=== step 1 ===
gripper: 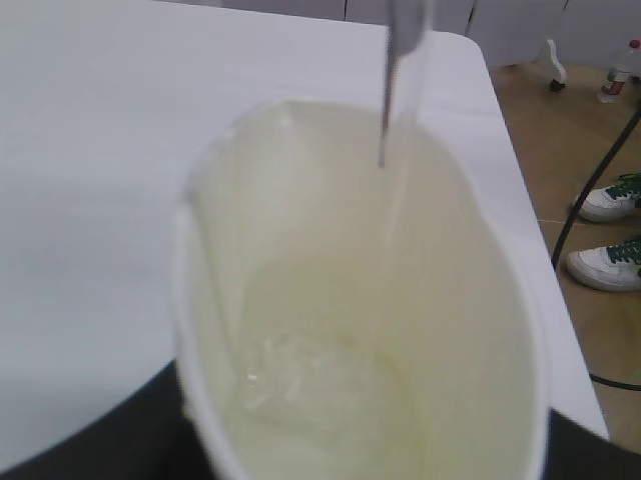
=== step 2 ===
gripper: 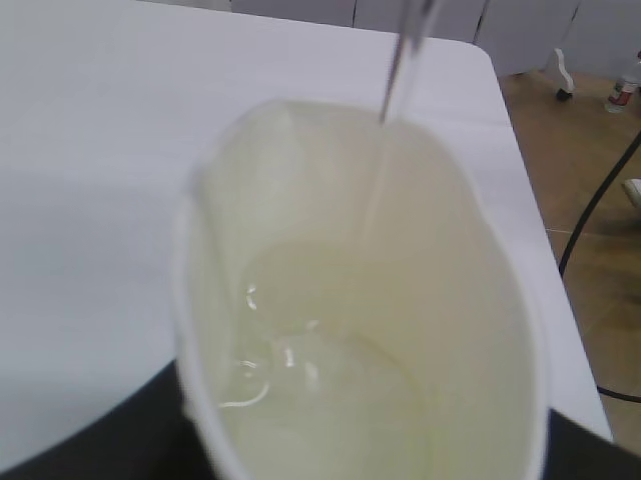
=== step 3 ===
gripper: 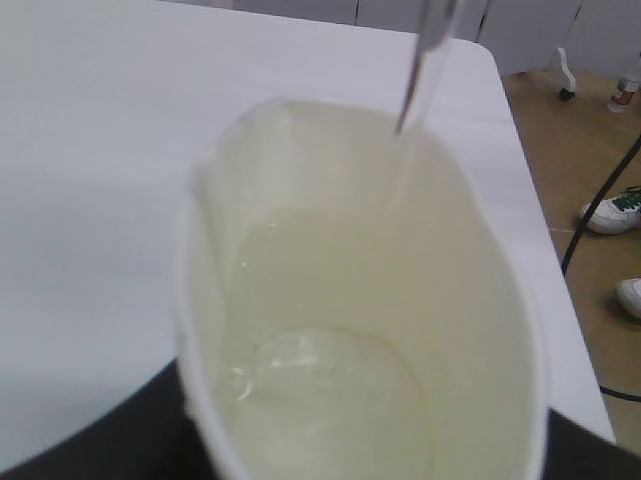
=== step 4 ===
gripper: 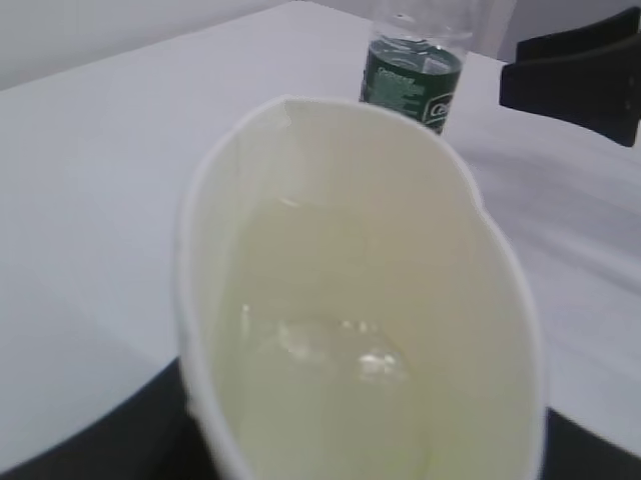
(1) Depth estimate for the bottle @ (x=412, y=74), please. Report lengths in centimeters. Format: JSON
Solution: {"estimate_cm": 29.9}
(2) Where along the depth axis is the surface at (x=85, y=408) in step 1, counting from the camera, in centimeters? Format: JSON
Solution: {"estimate_cm": 19.3}
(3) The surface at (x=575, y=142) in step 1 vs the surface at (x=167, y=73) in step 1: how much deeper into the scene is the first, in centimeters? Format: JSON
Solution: {"estimate_cm": 119.9}
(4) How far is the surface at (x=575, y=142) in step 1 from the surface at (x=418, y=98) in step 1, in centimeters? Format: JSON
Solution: {"estimate_cm": 142.3}
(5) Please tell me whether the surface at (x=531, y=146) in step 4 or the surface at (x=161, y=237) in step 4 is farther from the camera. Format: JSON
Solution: {"estimate": "surface at (x=531, y=146) in step 4"}
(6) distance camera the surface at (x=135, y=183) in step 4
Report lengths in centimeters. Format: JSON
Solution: {"estimate_cm": 29.7}
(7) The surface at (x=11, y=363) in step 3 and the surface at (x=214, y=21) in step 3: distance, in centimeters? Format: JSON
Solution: {"estimate_cm": 34.0}
